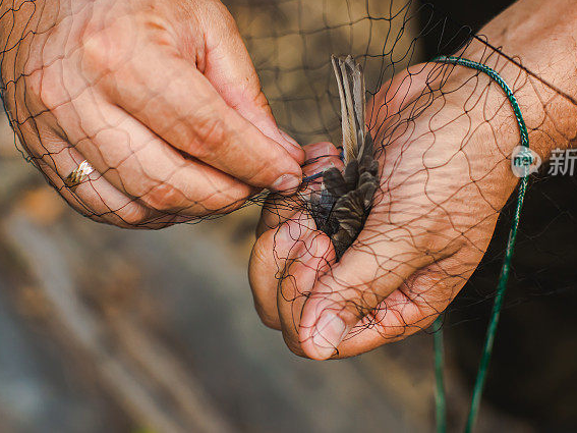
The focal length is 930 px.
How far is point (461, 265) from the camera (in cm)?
44.0
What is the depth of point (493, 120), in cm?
42.6
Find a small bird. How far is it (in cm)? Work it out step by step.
Location: (359, 164)
Edges: (339, 258), (351, 56)
Size in pixels = sqrt((351 - 339)^2 + (258 - 56)^2) = 202 px
Physical size ≈ 9.5 cm
Distance from the camera = focal length * physical size / size in pixels = 930 * 9.5 / 202 = 43.7 cm
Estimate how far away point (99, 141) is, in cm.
40.9
